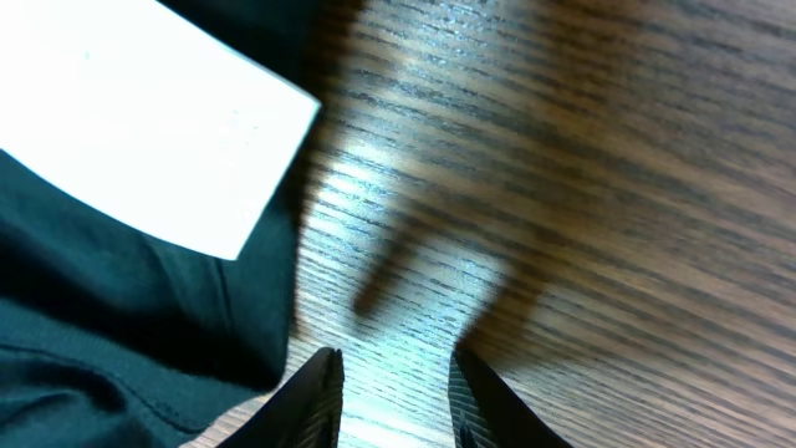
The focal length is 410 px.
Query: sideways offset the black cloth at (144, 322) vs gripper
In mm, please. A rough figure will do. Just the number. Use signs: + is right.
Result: -73
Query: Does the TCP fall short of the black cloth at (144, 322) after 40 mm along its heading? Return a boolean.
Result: False
